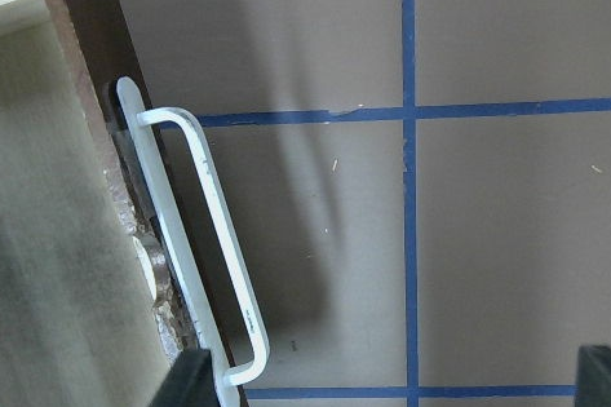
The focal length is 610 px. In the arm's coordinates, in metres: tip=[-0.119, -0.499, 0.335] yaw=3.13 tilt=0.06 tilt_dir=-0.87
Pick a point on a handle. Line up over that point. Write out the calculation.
Handle: pixel (230, 248)
Where the gripper would land: (391, 197)
Gap right in the image ≈ -0.091 m
Gap up in the image ≈ -0.007 m
Image right, in the arm's axes = (cos(yaw), sin(yaw)) = (cos(3.13), sin(3.13)) = (-1.000, 0.012)
Image up, in the arm's axes = (-sin(yaw), cos(yaw)) = (-0.012, -1.000)
Move = gap right · image right + gap up · image up = -0.091 · (-1.000, 0.012) + (-0.007) · (-0.012, -1.000) = (0.091, 0.006) m
Target = tip + move = (-0.119, -0.499) + (0.091, 0.006) = (-0.028, -0.493) m
Length of the move = √(0.091² + 0.006²) = 0.091 m
Already lined up (within 0.02 m)? 0.091 ≥ 0.02, so no
